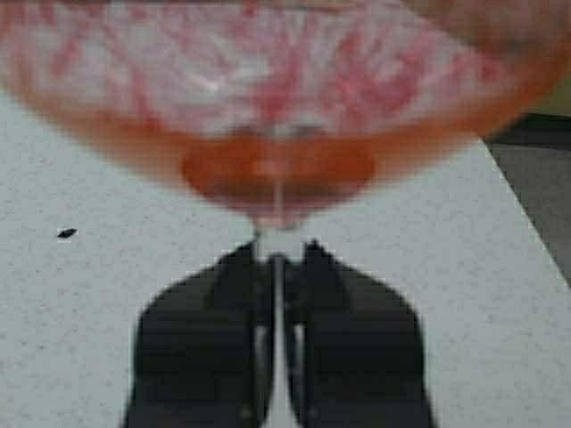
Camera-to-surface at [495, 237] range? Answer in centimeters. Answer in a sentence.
Measured from the camera, the surface at [495, 237] is 27.8 cm away.
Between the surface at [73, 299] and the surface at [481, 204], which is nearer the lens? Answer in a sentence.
Of the surface at [481, 204] and the surface at [73, 299], the shallower in depth is the surface at [73, 299].
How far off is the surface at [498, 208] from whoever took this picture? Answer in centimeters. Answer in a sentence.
Along the camera's viewing axis, the surface at [498, 208] is 30.7 cm out.
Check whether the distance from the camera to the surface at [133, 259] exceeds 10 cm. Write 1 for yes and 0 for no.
1
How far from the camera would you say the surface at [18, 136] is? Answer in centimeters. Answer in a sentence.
Looking through the camera, the surface at [18, 136] is about 37.6 cm away.
